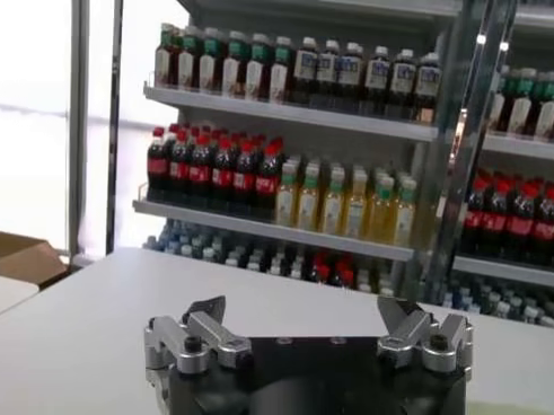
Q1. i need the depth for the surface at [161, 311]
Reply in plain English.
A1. The camera sees the surface at [161, 311] at a depth of 47.3 cm.

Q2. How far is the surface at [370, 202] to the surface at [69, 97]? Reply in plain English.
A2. The distance separating the surface at [370, 202] and the surface at [69, 97] is roughly 162.1 cm.

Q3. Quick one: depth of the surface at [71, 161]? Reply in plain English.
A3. Measured from the camera, the surface at [71, 161] is 195.6 cm away.

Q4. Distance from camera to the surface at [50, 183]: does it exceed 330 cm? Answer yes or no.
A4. no

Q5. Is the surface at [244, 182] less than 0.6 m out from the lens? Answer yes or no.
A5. no

